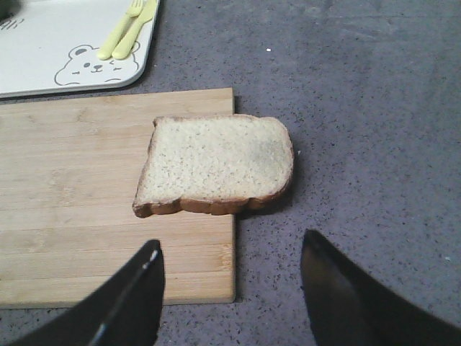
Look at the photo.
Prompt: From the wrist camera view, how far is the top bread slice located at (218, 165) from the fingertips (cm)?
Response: 20.7 cm from the fingertips.

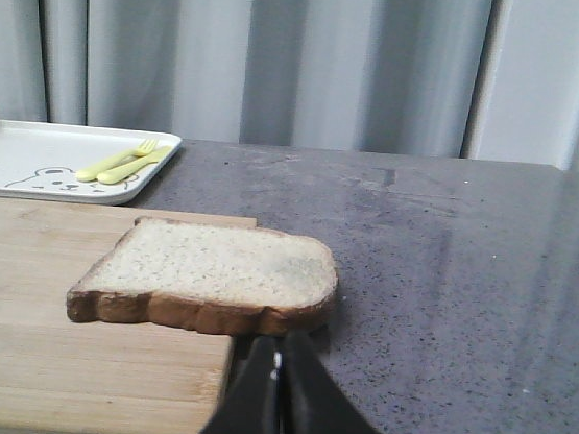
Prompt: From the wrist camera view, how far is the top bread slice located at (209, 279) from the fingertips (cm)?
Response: 17.4 cm from the fingertips.

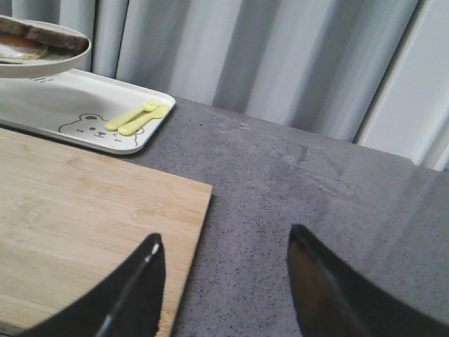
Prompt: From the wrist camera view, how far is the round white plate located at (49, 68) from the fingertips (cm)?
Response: 42.6 cm from the fingertips.

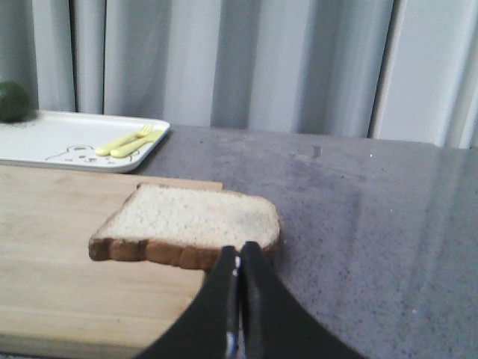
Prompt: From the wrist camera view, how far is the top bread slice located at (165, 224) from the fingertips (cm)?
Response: 18.6 cm from the fingertips.

